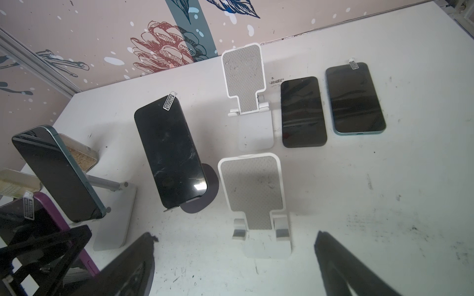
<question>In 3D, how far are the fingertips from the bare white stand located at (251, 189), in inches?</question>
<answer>3.5</answer>
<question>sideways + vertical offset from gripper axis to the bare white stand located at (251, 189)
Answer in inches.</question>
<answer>0.7 right / 1.4 down</answer>
